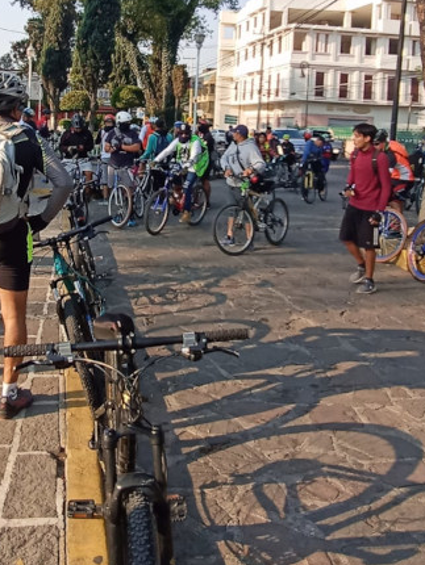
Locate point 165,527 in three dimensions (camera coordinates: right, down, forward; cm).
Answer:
(-14, 68, 213)

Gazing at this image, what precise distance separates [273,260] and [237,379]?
13.5ft

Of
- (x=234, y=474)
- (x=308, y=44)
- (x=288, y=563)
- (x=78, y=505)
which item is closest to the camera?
(x=78, y=505)

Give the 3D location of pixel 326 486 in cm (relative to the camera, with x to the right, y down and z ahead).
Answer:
(52, 92, 356)

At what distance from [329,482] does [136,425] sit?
157 centimetres

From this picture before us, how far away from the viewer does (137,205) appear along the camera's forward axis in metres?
10.8

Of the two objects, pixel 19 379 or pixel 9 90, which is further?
pixel 19 379

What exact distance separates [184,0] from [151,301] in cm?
2673

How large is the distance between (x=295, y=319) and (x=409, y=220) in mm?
7788

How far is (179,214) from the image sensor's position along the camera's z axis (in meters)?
11.5

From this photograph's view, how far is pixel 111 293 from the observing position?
21.9 feet

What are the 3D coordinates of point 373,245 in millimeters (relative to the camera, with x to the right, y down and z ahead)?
(1610, -419, 7264)

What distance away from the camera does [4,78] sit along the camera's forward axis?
11.5ft

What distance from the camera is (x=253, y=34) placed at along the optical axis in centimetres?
7029

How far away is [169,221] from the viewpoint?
1149cm

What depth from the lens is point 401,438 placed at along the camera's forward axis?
13.4ft

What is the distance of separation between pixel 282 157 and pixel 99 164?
292 inches

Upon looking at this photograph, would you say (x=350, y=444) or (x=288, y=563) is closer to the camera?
(x=288, y=563)

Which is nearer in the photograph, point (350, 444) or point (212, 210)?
point (350, 444)

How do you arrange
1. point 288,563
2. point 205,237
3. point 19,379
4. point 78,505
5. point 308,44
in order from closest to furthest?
point 78,505
point 288,563
point 19,379
point 205,237
point 308,44

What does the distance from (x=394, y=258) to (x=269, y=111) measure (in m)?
59.4

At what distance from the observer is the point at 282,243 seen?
32.6 ft

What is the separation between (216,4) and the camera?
30.2m
